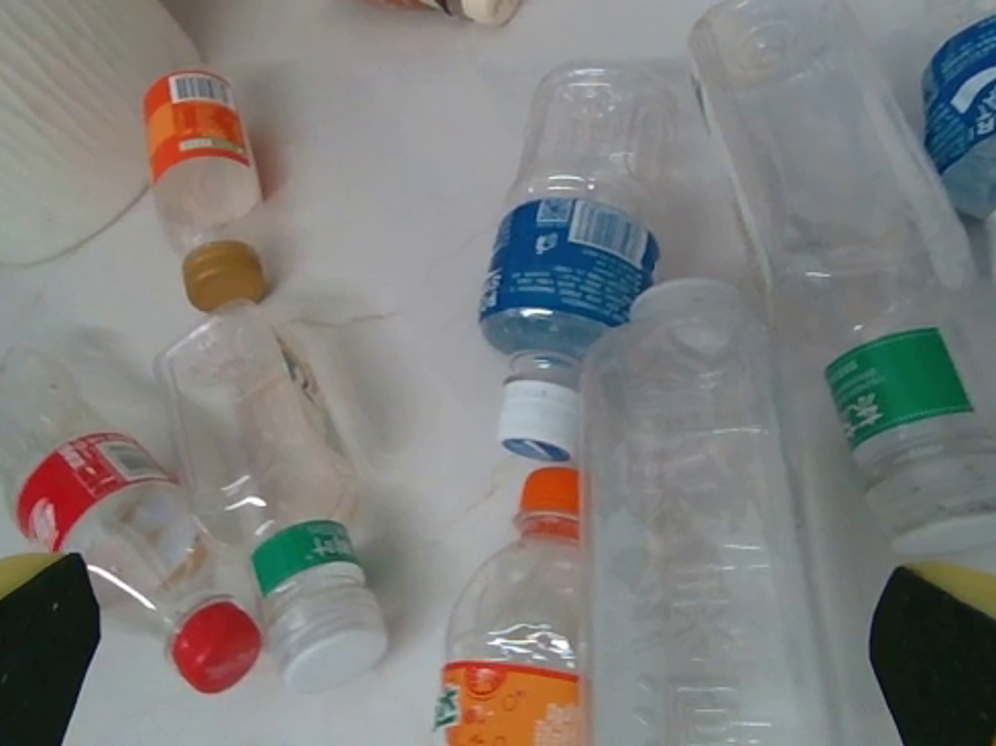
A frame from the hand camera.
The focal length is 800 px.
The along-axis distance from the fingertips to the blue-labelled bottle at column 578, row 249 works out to 19.4 cm.
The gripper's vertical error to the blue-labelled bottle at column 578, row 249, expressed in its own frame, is 3.5 cm down.
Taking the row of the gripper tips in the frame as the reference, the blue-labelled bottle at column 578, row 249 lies above it.
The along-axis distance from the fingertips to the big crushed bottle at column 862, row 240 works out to 16.3 cm.
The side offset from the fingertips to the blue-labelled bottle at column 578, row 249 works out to 3.4 cm to the right.
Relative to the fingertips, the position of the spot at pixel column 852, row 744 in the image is lower.
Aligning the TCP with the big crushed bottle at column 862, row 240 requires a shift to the right.
